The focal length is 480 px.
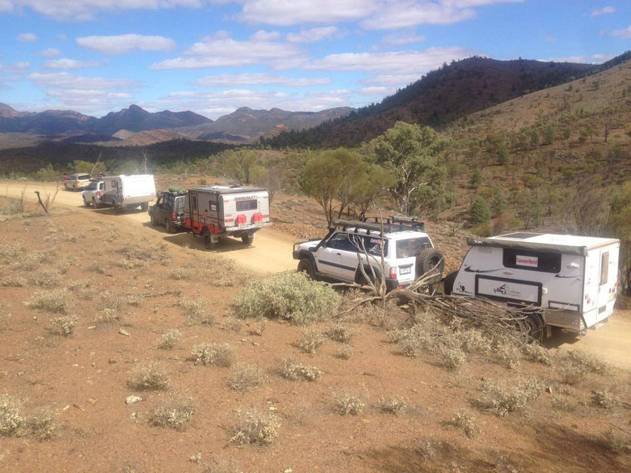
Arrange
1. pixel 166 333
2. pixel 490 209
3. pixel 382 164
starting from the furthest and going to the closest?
pixel 490 209, pixel 382 164, pixel 166 333

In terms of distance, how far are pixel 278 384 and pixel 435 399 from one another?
1.93 metres

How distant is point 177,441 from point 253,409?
811 mm

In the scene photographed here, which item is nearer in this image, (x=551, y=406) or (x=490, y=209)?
(x=551, y=406)

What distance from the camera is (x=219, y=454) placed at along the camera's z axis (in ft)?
14.2

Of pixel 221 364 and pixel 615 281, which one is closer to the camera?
pixel 221 364

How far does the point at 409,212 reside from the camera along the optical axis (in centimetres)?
3597

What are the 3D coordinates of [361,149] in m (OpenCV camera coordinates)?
(5.61, -10.52, 58.03)

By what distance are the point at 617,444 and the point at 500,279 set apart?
5.05 m

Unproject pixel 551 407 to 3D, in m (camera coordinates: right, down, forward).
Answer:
(2.83, 2.05, 5.72)

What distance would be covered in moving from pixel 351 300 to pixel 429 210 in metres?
31.1

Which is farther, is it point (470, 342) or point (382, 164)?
point (382, 164)

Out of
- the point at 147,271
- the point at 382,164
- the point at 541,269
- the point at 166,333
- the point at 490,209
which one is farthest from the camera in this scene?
the point at 490,209

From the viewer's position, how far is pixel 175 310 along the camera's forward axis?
921 cm

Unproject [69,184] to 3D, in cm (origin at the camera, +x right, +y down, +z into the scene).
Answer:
(-1944, -414, 3769)

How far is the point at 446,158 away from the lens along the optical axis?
6019cm

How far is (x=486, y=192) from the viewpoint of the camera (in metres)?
49.4

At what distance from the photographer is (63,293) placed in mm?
8789

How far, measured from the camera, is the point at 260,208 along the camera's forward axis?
18359 millimetres

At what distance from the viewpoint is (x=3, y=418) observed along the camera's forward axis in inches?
173

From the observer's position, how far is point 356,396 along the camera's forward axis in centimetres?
548

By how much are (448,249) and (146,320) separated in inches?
549

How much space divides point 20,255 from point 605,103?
76.7 metres
